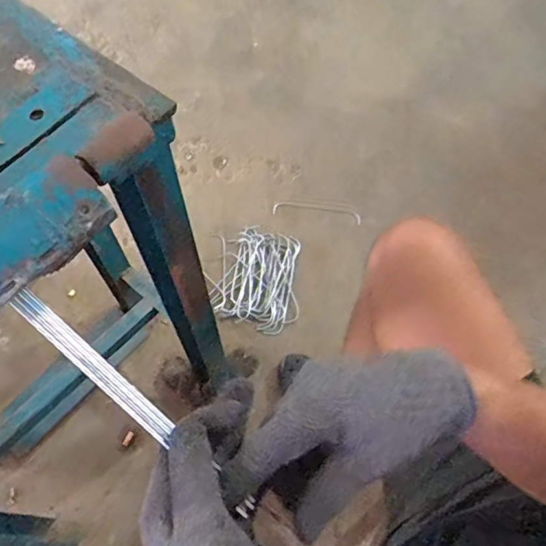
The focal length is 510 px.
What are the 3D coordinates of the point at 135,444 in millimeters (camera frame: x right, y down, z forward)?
(-256, 320, 943)

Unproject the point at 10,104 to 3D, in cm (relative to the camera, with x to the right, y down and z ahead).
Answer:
(-18.2, -11.6, 35.0)

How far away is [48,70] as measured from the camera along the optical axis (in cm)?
36.2

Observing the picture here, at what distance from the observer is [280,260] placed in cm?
115.0

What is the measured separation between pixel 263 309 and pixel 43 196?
2.719ft

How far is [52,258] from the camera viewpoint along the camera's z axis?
0.276 meters

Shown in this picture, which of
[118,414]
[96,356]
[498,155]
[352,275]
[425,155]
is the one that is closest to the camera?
[96,356]

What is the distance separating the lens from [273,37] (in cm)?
157.2

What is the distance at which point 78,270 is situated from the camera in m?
1.103

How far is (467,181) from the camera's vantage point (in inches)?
67.20

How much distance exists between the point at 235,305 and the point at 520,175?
101.5cm

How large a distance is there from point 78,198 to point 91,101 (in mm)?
97

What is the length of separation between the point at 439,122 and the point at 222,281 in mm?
898

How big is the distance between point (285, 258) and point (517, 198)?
2.848 ft

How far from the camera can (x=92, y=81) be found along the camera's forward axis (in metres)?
0.356

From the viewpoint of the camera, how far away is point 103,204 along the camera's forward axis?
28.9 centimetres

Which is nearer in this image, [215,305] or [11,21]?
[11,21]

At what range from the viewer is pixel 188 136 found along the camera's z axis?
54.04 inches

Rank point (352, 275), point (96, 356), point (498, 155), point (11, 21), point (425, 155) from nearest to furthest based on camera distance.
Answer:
point (96, 356) < point (11, 21) < point (352, 275) < point (498, 155) < point (425, 155)

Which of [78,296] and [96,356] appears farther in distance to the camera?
[78,296]

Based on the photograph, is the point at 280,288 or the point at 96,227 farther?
the point at 280,288

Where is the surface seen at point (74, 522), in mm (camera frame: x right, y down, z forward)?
(-341, 429, 864)

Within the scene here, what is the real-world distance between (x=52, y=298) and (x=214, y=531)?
0.928 metres
